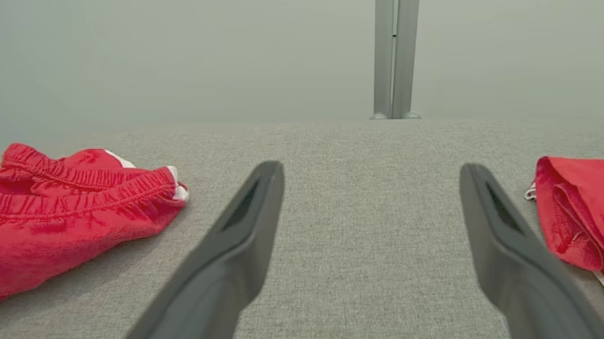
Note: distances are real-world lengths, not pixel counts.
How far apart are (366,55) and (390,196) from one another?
0.486 metres

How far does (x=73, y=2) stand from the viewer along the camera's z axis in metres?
0.740

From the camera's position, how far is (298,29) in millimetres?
749

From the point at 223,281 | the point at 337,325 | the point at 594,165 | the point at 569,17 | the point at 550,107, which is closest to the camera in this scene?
the point at 223,281

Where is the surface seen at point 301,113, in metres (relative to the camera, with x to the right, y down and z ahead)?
(0.000, -0.108, 0.825)

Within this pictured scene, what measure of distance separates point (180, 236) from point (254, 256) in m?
0.253

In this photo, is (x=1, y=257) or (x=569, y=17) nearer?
(x=1, y=257)

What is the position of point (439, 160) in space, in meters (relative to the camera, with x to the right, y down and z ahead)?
(0.130, -0.008, 0.391)

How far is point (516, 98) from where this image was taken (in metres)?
0.799

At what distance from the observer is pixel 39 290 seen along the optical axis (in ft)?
0.960

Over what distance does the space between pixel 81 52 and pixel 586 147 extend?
792mm

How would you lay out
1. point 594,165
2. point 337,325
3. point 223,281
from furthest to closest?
point 594,165, point 337,325, point 223,281

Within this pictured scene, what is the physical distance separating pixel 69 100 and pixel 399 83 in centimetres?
60.8

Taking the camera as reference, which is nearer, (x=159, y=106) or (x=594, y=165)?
(x=594, y=165)

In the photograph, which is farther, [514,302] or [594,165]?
[594,165]

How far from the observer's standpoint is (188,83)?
807 millimetres

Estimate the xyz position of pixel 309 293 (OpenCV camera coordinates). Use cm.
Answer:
(0.6, 7.6, 26.8)

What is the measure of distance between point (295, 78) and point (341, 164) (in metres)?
0.433

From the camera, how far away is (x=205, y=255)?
0.078 meters

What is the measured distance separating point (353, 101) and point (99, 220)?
23.31 inches

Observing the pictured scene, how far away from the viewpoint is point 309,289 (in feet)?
0.888

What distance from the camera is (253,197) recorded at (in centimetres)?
9.4

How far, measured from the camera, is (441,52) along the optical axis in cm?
76.0
